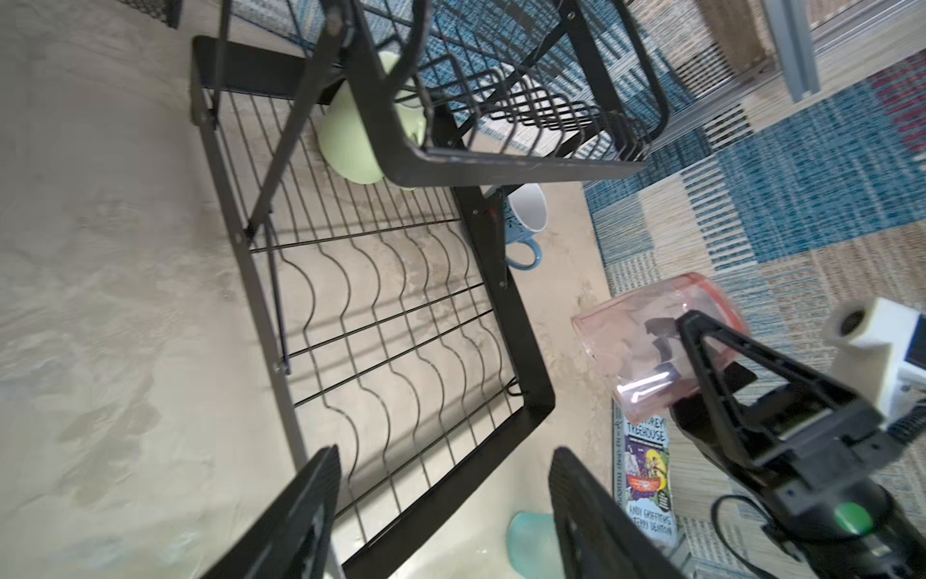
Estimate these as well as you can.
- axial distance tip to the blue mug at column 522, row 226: 32.6cm
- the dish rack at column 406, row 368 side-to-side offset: left by 4.5cm
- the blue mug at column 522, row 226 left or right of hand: right
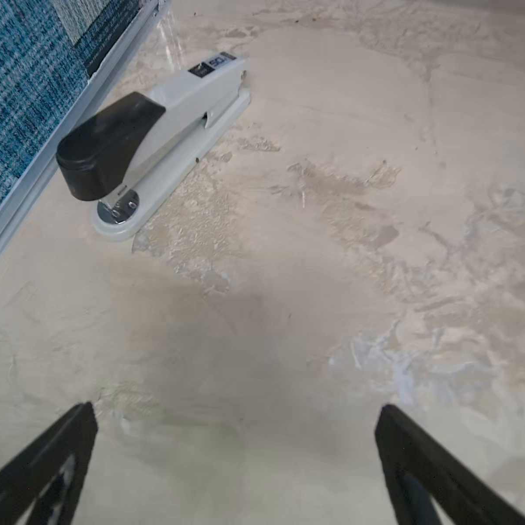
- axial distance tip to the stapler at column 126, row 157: 10.8cm
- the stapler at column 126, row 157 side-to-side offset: left by 6.1cm
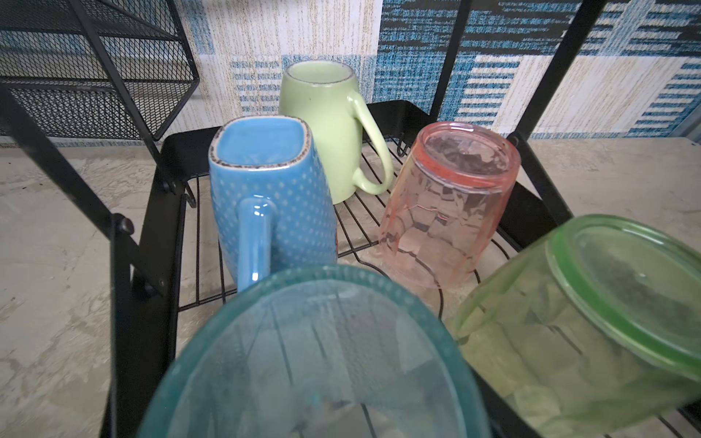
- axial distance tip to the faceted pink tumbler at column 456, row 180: 6.7cm
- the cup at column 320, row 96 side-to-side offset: left by 1.4cm
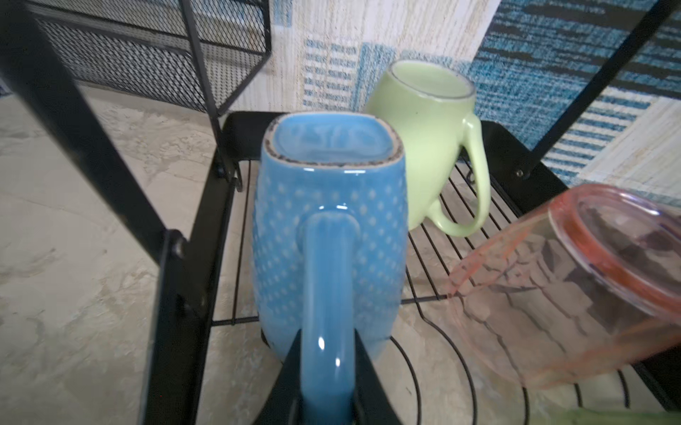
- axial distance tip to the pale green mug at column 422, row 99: 8.0cm
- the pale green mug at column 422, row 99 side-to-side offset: right by 5.2cm
